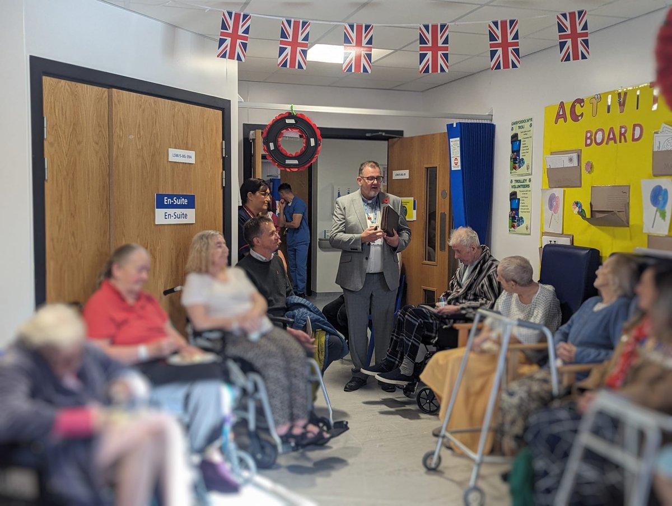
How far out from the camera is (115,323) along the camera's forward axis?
111 inches

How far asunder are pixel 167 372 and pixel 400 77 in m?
4.72

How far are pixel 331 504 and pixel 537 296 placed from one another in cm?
183

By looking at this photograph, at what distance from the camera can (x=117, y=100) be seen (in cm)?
393

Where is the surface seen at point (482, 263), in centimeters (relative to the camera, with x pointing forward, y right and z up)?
(445, 102, -8)

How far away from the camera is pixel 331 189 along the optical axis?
9.12 meters

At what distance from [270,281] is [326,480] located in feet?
4.51

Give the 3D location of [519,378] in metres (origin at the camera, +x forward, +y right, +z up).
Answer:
(3.23, 0.93, -0.63)

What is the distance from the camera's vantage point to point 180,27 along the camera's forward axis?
4434mm

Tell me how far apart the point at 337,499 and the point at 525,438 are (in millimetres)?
949

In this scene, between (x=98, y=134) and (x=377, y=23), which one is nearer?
(x=98, y=134)

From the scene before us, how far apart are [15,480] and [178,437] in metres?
0.48

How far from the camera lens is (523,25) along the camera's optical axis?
445cm

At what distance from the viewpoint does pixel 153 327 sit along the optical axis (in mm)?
2922

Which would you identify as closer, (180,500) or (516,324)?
(180,500)

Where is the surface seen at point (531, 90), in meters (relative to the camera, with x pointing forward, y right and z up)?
(5.38, 1.65, 1.37)

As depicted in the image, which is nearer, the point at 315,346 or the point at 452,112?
the point at 315,346

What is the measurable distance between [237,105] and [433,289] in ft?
8.69

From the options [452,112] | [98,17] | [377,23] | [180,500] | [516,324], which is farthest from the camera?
[452,112]

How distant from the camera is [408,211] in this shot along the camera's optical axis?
661 cm

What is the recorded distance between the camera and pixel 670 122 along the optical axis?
3977 mm

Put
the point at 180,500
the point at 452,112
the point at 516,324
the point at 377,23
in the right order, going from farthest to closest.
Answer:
the point at 452,112 > the point at 377,23 > the point at 516,324 > the point at 180,500

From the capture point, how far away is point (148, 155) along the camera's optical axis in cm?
414
